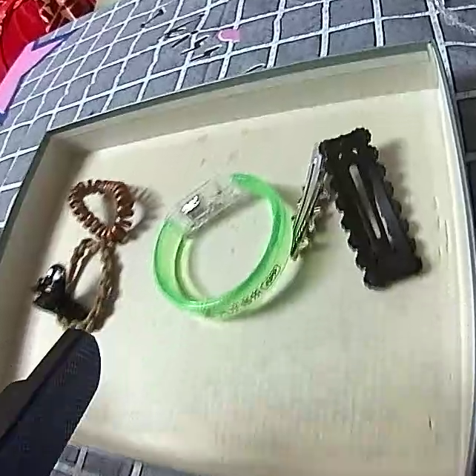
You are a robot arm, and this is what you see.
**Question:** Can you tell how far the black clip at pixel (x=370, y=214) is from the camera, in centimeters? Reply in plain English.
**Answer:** Relative to the camera, the black clip at pixel (x=370, y=214) sits at a depth of 21.0 cm.

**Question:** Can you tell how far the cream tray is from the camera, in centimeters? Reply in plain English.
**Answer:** Relative to the camera, the cream tray sits at a depth of 18.1 cm.

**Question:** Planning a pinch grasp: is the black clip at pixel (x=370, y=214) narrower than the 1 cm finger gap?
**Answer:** No

